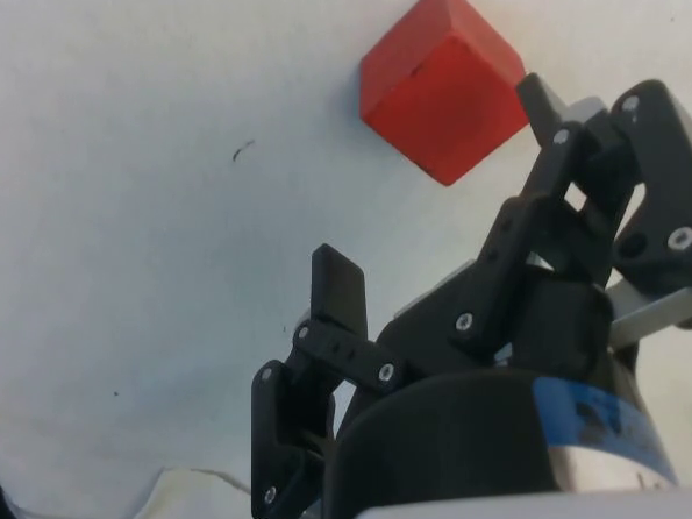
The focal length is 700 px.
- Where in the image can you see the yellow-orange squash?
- no yellow-orange squash visible
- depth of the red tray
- not in frame
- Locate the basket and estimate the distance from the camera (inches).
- not in frame
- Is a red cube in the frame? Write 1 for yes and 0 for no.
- 1
